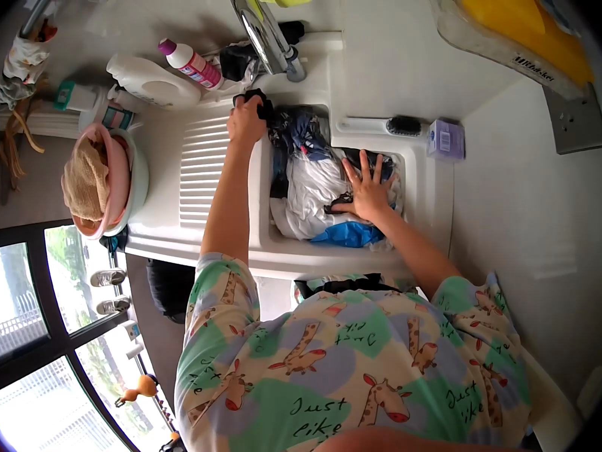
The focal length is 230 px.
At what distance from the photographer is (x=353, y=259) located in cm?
53.8

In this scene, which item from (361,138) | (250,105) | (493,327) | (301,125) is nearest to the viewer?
(493,327)

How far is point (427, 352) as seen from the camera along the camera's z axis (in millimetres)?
193

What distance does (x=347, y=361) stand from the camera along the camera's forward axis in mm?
208

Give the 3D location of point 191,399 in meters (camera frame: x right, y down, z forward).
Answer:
(-0.102, 0.165, 0.155)

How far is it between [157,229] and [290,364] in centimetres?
62.0

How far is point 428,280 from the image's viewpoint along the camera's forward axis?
1.249 feet

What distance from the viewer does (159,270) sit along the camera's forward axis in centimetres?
87.6

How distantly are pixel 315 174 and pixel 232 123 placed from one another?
0.772ft

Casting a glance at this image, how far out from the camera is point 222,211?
37.1cm

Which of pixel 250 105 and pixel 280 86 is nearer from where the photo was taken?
pixel 250 105

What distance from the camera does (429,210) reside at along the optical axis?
1.539 feet

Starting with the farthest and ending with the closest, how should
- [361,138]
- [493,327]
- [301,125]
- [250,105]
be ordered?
[301,125], [361,138], [250,105], [493,327]

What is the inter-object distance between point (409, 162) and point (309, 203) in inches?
10.65

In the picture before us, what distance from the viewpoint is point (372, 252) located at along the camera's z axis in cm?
54.1

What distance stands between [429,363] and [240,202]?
372 millimetres

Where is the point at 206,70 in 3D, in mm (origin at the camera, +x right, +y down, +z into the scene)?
(-229, -384, 440)

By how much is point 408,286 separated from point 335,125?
392mm

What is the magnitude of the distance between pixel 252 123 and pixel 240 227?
21.7cm

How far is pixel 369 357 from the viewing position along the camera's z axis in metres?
0.208

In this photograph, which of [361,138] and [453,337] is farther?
[361,138]

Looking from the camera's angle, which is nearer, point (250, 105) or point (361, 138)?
point (250, 105)

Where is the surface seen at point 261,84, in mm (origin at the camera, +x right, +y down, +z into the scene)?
(-99, -365, 511)
